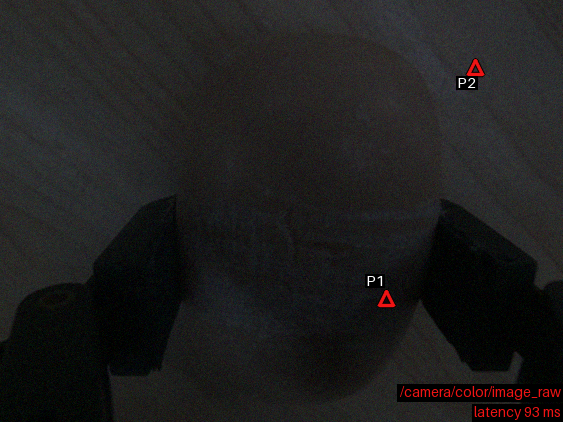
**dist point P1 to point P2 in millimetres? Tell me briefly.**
I'd say 60 mm.

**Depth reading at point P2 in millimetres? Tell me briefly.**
Roughly 89 mm from the viewpoint.

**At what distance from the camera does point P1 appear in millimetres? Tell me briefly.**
68 mm.

